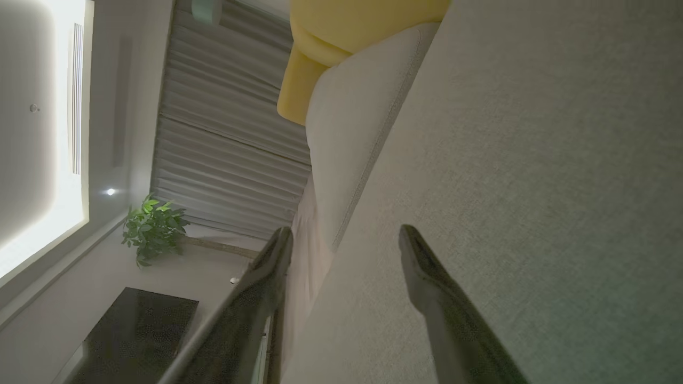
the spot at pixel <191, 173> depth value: 361 centimetres
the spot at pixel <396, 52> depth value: 54 centimetres
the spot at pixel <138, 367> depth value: 200 centimetres
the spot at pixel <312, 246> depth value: 231 centimetres
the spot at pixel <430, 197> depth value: 23 centimetres
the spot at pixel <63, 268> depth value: 250 centimetres
